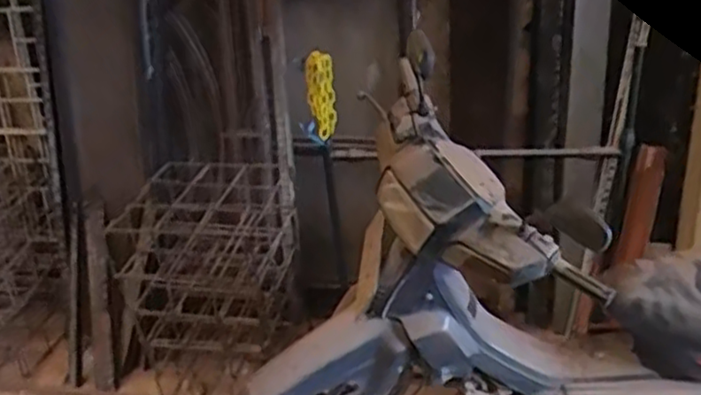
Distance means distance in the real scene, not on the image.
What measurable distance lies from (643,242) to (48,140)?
2146 mm

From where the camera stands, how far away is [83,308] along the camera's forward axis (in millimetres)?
2473

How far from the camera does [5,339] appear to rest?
256.8 cm

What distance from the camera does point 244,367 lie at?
86.89 inches

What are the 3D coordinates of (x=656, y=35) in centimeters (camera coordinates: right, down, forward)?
(91.7, -48.5, 211.9)

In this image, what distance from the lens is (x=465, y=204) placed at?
1.236 meters

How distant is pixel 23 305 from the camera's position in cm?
259.0

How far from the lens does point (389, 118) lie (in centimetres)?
142.9

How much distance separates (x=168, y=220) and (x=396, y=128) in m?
1.023

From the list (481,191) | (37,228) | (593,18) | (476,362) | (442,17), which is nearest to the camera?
(481,191)

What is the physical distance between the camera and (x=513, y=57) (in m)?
2.253

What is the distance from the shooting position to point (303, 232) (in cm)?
241.1

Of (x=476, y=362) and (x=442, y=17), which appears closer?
(x=476, y=362)

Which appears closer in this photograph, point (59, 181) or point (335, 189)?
point (335, 189)

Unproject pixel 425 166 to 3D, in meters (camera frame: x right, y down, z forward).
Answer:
(0.142, -0.058, 1.345)

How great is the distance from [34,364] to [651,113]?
2.301 metres

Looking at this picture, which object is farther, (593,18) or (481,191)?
(593,18)

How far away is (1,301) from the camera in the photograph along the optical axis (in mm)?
2539

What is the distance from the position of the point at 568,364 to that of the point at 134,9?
1.702 meters

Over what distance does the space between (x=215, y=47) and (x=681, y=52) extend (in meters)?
1.484

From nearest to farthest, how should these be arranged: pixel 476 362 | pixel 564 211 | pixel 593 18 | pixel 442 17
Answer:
pixel 564 211
pixel 476 362
pixel 593 18
pixel 442 17

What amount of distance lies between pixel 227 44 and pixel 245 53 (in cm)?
24.4

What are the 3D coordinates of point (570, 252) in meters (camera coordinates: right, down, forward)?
(0.706, 0.178, 2.267)
